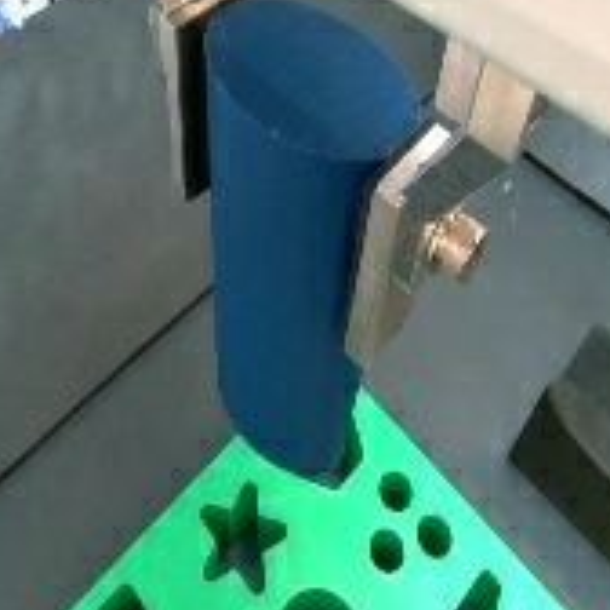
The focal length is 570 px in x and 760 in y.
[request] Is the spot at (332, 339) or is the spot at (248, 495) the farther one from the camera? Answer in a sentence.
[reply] It would be the spot at (248, 495).
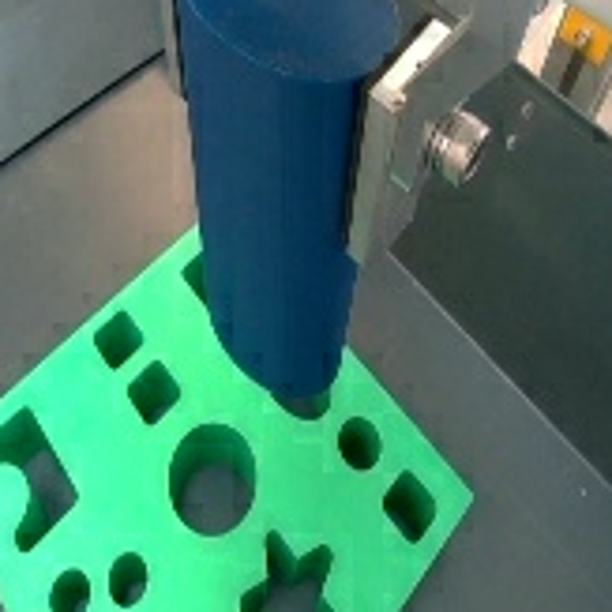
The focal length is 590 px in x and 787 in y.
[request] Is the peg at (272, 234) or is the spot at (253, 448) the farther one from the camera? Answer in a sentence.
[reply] It would be the spot at (253, 448).
